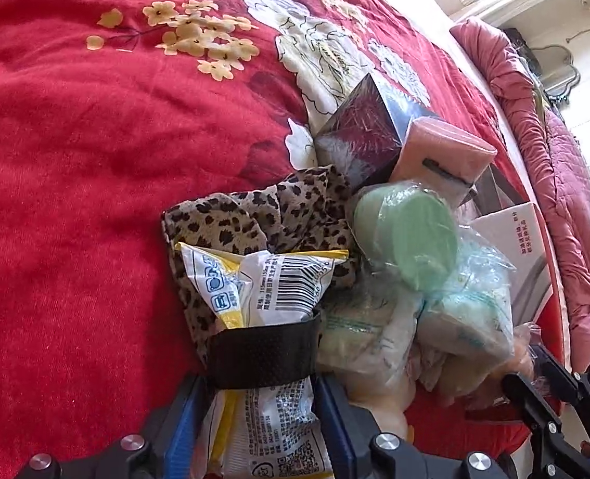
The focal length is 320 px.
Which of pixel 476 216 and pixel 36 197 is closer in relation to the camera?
pixel 36 197

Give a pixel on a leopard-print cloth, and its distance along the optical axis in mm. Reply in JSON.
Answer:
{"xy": [235, 215], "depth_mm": 136}

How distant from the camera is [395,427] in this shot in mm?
118

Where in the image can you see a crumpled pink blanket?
[551, 143]

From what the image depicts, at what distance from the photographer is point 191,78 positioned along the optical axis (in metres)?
0.166

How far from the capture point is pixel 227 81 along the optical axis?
183mm

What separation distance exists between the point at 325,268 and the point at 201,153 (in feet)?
0.280

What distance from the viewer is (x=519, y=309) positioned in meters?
0.205

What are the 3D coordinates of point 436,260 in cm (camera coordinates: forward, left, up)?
(12.3, -5.8, -0.7)

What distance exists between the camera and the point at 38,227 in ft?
0.314

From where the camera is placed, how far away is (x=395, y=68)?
356mm

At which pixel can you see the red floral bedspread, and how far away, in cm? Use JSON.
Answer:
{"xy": [6, 185], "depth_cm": 8.9}

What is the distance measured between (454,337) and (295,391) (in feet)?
0.274

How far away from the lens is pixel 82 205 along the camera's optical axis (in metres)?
0.110

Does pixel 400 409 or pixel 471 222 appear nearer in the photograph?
pixel 400 409

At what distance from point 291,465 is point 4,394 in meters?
0.108

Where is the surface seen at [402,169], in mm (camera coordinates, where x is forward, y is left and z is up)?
(147, -52, 35)

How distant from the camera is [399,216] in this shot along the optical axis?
0.122 m

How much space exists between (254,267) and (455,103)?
51.8 cm

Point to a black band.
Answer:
(266,347)

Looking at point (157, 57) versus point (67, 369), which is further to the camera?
point (157, 57)
